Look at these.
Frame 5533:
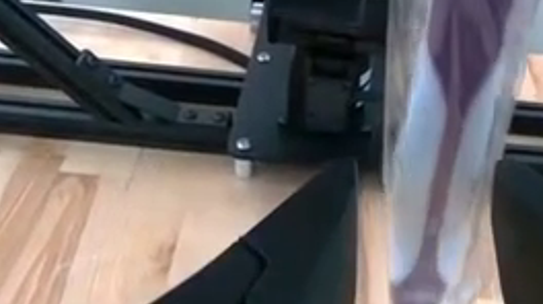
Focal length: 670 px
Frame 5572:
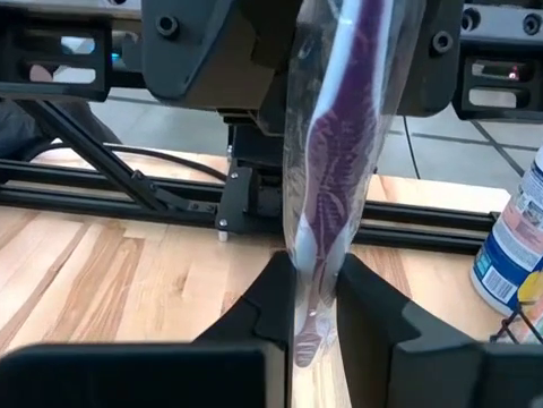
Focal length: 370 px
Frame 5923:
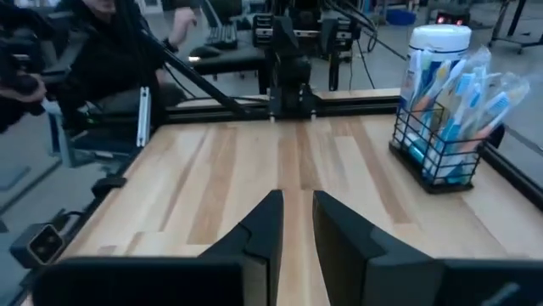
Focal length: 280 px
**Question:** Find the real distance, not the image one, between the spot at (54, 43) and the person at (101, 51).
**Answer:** 10.4 cm

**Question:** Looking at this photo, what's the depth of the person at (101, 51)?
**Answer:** Approximately 70.8 cm.

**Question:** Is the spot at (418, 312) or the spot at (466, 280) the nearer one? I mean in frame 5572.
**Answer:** The spot at (418, 312), it seems.

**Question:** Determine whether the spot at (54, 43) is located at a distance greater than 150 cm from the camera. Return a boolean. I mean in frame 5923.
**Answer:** False

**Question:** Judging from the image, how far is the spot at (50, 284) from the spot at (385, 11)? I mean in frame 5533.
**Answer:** About 24.2 cm apart.

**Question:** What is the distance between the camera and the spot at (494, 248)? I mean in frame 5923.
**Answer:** Around 36.8 cm.

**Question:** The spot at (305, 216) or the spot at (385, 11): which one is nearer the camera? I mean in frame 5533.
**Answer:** The spot at (305, 216) is closer to the camera.

